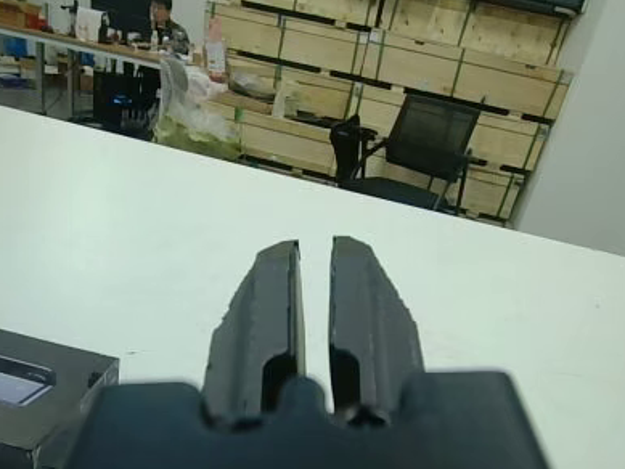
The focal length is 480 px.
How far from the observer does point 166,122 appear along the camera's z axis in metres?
2.40

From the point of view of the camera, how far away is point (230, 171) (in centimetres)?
64.7

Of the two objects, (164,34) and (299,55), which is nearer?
(299,55)

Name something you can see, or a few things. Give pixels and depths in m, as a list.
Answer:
- person (159, 16): 3.747 m
- black chair (423, 140): 2.462 m

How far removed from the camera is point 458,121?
239.8cm

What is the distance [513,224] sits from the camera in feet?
8.77

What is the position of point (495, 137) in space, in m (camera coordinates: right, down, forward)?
(0.992, -0.523, 2.621)

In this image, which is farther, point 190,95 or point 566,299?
point 190,95

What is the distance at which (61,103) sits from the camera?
4.25m

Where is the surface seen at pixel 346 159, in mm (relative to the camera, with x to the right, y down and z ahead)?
(167, -366, 2382)

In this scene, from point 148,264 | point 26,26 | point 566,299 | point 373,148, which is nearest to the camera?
point 148,264

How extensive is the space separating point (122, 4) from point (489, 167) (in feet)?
9.70

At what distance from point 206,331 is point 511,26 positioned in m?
2.92

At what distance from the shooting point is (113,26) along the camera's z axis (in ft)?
12.27

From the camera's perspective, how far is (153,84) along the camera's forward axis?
4.16m

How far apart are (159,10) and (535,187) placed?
9.802ft

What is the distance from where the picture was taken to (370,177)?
245.8 cm

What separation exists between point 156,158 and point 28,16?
356.1 centimetres
